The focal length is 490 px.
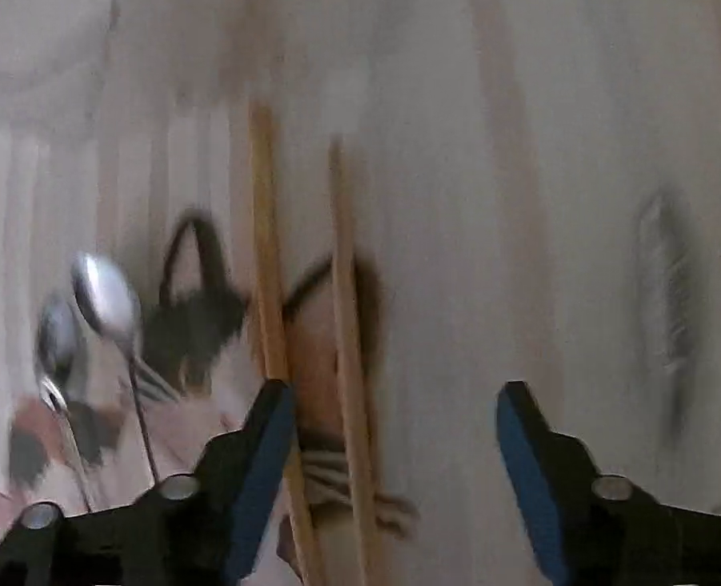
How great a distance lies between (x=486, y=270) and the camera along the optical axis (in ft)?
0.49

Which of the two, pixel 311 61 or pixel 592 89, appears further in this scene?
pixel 311 61

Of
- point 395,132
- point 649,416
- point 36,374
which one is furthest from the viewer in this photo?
point 36,374

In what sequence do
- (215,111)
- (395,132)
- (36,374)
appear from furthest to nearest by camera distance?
(36,374) > (215,111) > (395,132)

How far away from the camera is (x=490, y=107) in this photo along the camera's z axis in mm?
149

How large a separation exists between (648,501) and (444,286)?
9.6cm

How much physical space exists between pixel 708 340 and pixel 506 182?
0.08 m

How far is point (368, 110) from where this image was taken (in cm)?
16.5

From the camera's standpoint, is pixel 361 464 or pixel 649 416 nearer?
pixel 649 416

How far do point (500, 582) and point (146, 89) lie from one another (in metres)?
0.26

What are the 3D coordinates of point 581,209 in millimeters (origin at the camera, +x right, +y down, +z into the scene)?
(67, -25, 139)

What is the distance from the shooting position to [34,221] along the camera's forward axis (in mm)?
238

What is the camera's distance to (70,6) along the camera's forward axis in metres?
0.24

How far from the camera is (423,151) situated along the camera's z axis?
15.8 cm

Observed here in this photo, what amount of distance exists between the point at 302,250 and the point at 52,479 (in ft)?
0.69

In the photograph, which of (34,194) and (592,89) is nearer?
(592,89)

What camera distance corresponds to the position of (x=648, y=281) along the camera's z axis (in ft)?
0.43

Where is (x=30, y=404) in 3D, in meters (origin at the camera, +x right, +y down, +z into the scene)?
(-0.195, 0.068, 0.239)

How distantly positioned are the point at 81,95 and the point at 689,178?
28.7cm

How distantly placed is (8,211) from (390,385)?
0.862 ft

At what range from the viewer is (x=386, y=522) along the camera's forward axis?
16.1 centimetres

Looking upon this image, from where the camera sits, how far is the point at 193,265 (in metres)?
0.19

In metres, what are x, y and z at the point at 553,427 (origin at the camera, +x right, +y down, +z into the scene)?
(0.059, 0.042, 0.142)
